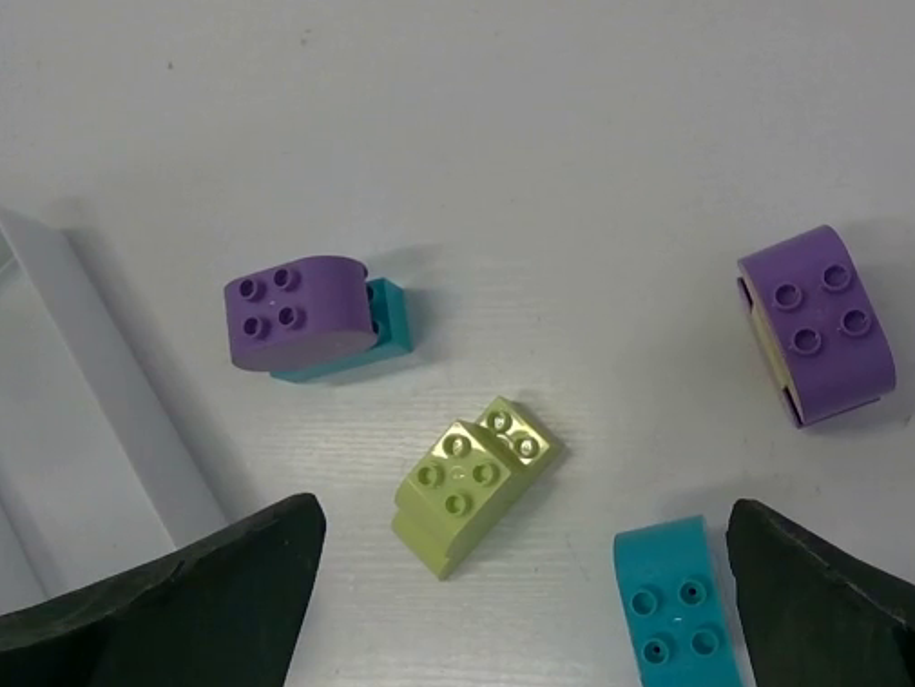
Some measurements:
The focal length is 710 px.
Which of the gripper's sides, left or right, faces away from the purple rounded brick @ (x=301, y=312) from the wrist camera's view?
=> Right
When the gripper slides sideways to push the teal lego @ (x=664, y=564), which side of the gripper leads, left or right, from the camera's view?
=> Right
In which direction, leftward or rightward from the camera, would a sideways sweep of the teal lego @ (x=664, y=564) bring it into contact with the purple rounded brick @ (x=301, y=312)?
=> Leftward
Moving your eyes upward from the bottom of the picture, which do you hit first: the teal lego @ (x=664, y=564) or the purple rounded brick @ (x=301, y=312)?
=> The teal lego
